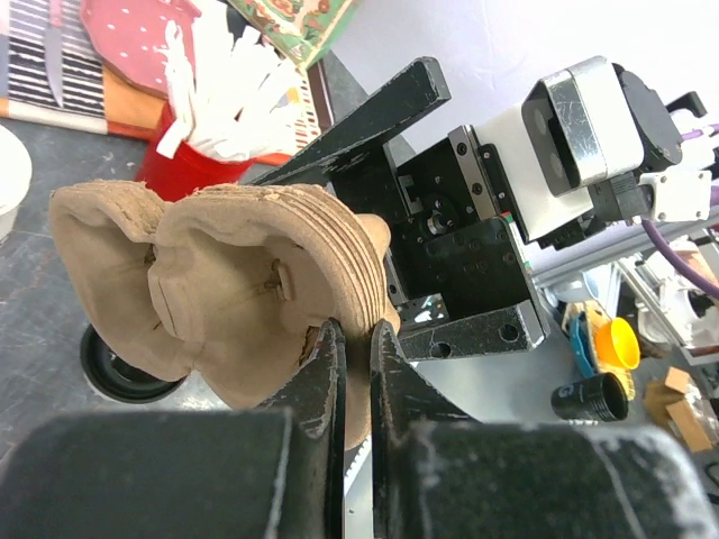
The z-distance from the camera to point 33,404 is 40.7 cm.
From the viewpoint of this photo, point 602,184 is 16.4 cm away.
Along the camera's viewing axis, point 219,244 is 16.9 cm out.
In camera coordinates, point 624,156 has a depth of 15.0 cm.
